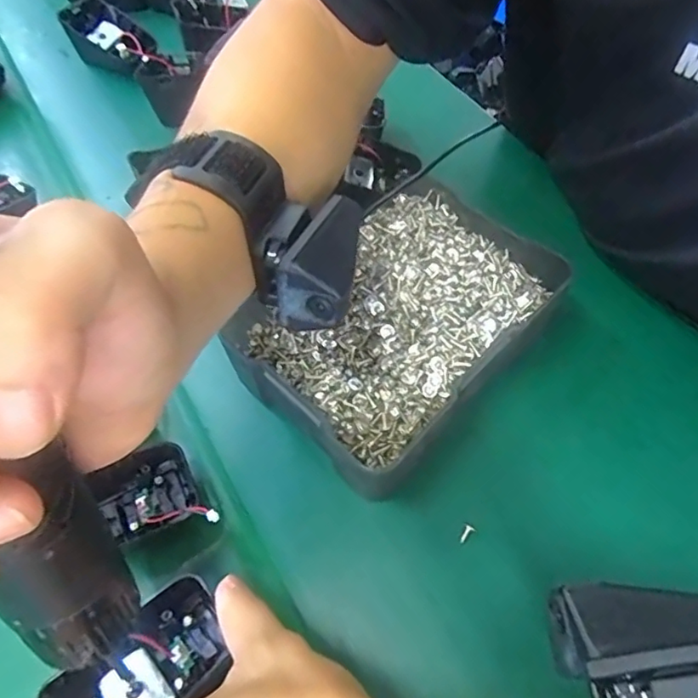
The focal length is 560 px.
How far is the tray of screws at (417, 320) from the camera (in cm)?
30.9
